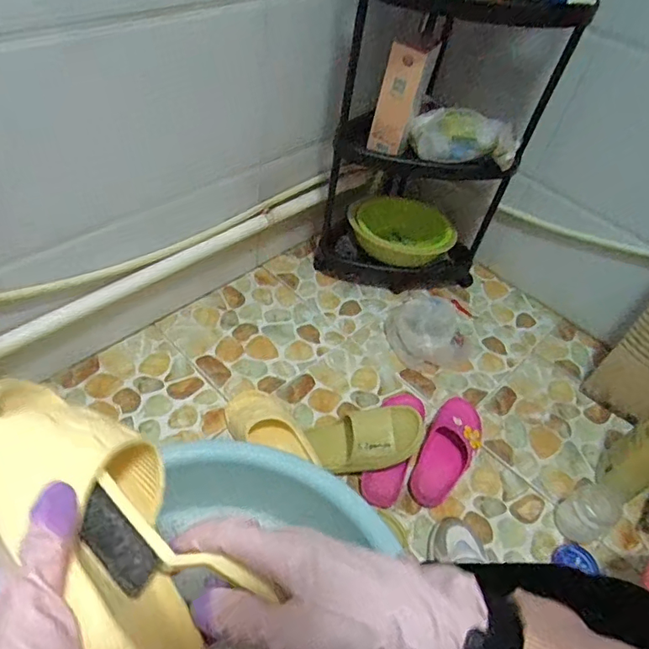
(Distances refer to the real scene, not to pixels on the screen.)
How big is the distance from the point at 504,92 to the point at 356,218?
1.254ft

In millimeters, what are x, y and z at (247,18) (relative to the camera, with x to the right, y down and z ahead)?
(-129, -513, 852)

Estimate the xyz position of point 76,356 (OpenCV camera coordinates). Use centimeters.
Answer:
(-51.5, 6.7, 105.5)

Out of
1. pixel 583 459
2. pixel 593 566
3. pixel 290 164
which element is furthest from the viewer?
pixel 290 164

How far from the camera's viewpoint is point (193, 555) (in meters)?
0.31

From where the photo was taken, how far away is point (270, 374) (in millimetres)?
1035

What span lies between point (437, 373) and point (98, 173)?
29.97 inches

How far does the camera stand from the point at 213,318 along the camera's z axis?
3.645ft

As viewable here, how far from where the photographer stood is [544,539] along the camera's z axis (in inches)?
33.23

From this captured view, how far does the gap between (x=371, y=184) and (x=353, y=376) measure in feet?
1.36

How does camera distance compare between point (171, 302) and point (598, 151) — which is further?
point (171, 302)

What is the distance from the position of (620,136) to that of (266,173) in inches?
26.18

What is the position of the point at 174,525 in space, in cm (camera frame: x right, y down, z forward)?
(-18.2, 24.4, 61.6)

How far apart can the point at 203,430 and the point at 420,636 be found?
71.8 centimetres

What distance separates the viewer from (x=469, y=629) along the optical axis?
10.90 inches

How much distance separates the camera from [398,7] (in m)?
0.76

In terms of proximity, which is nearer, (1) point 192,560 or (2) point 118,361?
(1) point 192,560

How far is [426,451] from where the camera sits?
3.010ft

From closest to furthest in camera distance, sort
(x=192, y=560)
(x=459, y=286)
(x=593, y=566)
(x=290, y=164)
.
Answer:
(x=192, y=560) → (x=593, y=566) → (x=290, y=164) → (x=459, y=286)

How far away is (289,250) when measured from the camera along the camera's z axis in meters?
1.29

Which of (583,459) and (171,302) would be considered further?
(171,302)

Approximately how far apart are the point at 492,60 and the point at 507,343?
57.5 centimetres

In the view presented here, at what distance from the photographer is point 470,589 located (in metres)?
0.30
